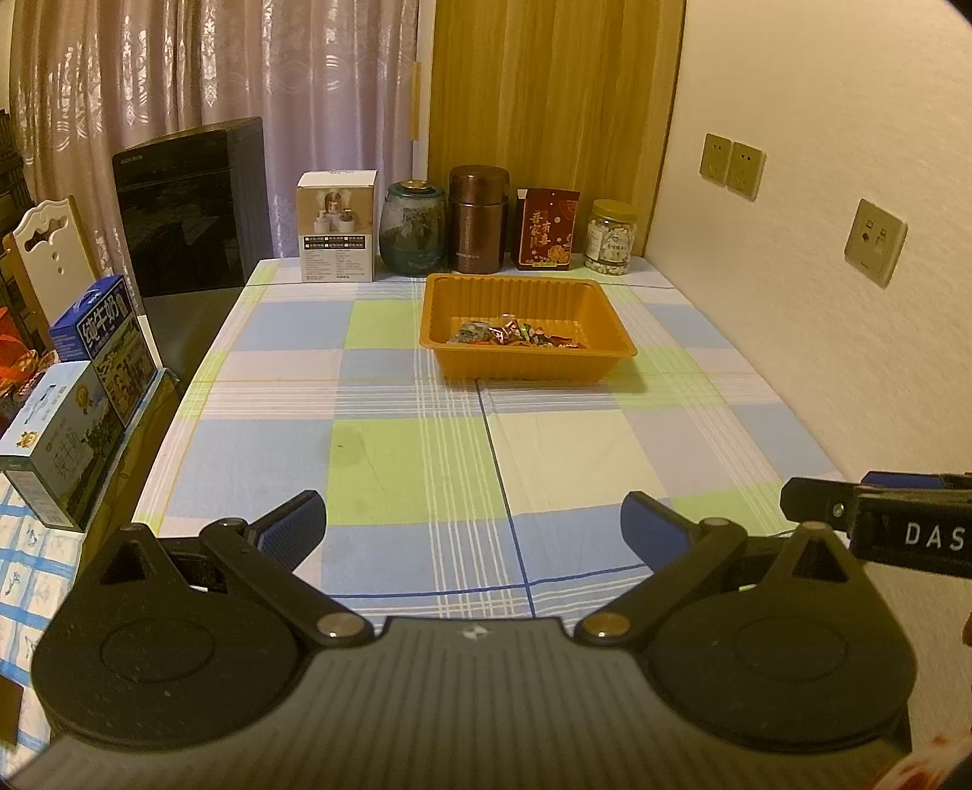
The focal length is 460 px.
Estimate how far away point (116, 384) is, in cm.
75.7
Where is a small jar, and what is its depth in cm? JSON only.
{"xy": [611, 239], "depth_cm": 84.0}
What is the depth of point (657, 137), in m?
0.810
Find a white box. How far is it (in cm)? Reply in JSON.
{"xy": [336, 226], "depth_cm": 71.4}
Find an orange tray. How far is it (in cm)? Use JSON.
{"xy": [529, 365], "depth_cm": 56.3}
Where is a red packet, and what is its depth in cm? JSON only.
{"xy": [547, 230], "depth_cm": 81.8}
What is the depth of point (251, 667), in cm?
4.6
